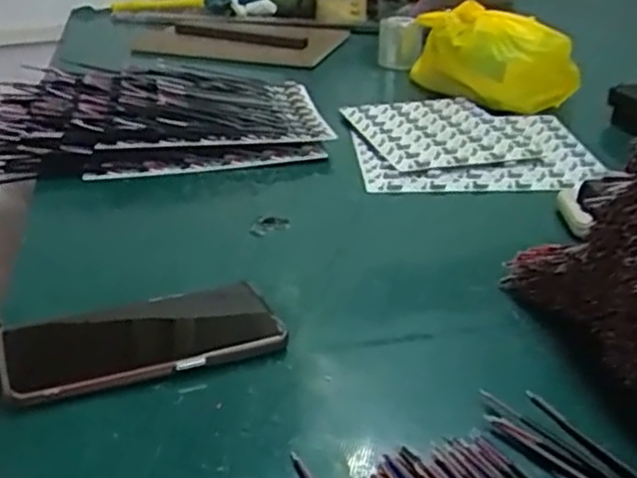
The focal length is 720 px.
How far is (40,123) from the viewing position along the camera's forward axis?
745mm

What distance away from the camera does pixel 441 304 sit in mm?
694

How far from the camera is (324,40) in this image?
1199mm

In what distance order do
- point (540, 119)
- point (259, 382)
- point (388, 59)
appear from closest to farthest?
point (259, 382), point (540, 119), point (388, 59)

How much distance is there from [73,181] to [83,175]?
0.011 meters

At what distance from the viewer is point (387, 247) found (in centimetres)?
68.6

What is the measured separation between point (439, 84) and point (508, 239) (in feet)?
1.120

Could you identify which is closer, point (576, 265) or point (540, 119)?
point (576, 265)

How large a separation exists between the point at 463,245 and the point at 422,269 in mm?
46

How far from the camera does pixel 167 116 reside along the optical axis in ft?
2.421

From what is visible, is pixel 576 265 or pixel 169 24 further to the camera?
pixel 169 24

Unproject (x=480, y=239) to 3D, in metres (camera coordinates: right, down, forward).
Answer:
(0.146, 0.001, 0.657)

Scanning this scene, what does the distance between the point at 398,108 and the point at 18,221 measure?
2.764ft

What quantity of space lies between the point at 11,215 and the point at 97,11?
42.3 cm

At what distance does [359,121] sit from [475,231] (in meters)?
0.223

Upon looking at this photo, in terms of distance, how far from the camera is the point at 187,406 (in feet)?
1.299

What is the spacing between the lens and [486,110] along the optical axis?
817 mm

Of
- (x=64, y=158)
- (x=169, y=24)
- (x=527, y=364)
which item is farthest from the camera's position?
(x=169, y=24)

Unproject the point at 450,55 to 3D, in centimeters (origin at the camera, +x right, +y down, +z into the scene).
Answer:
(15.9, -22.2, 87.9)

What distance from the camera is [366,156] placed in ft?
2.432

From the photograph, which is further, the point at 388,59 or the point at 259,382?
the point at 388,59

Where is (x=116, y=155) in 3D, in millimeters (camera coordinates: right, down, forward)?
(-197, -81, 705)

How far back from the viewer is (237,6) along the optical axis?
1.312 m
